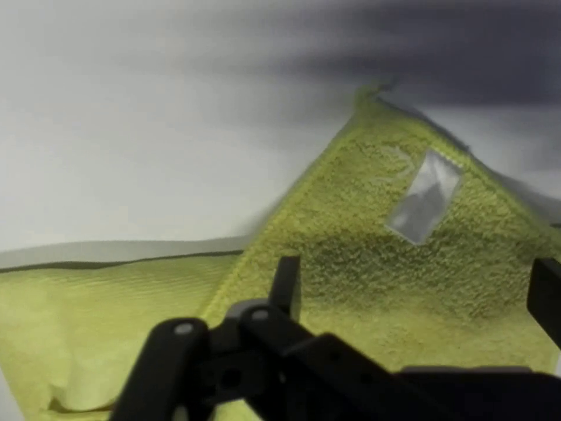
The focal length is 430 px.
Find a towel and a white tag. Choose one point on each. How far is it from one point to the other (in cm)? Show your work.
Towel: pixel (363, 181), depth ≈ 18.2 cm
White tag: pixel (425, 196), depth ≈ 18.3 cm
Offset across the image ≈ 2.7 cm
Depth offset = 18.3 - 18.2 = 0.1 cm
Total distance = √(offset across the image² + depth offset²) = √(2.7² + 0.1²) = 2.7 cm
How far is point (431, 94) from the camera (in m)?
0.164
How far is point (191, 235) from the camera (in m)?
0.204
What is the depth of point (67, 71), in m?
0.173
